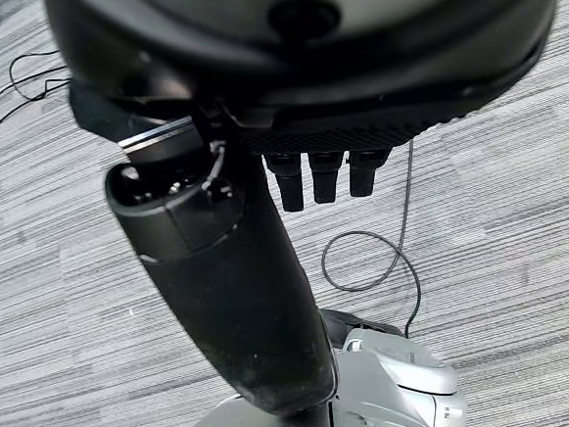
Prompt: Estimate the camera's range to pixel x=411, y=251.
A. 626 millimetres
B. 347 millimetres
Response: A

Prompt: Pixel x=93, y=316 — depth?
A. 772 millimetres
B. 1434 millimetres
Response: A

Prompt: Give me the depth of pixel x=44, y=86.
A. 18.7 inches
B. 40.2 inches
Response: B

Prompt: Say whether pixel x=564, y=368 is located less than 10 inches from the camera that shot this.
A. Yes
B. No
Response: B

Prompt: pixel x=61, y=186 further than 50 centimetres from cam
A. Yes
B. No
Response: A

